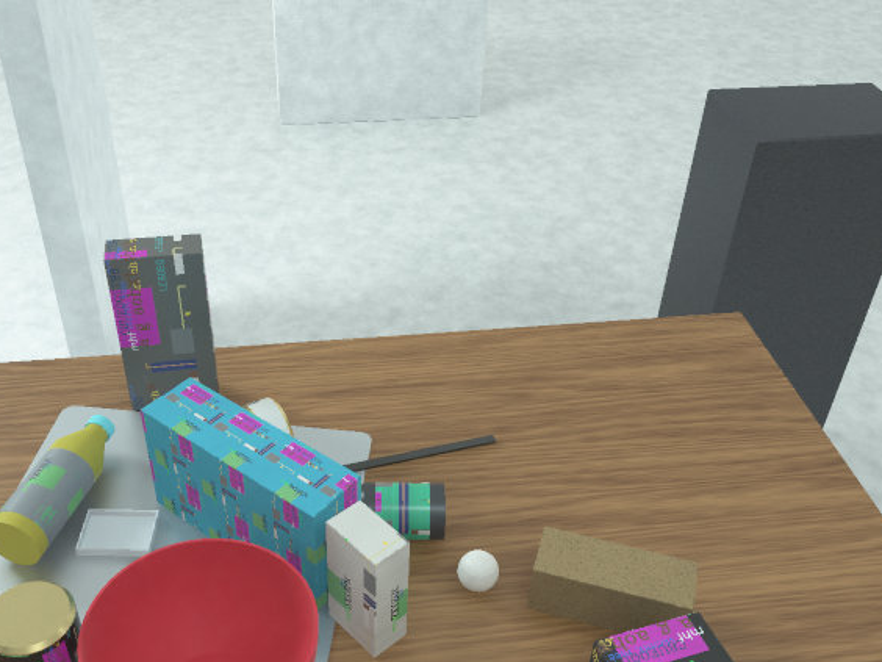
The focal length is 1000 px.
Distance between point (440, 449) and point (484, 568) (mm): 202 millimetres
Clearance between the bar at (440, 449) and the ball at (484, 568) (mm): 163 millimetres
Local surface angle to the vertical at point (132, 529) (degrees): 90°
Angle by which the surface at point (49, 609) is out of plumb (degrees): 90°
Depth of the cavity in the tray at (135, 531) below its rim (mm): 8 millimetres
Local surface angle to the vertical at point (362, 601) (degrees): 0°
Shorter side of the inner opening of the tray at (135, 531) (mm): 50 millimetres
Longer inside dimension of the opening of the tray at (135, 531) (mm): 69 millimetres
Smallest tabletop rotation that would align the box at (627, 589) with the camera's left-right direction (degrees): 15°
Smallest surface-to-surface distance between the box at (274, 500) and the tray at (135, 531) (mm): 12 millimetres
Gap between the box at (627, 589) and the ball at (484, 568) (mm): 33 millimetres
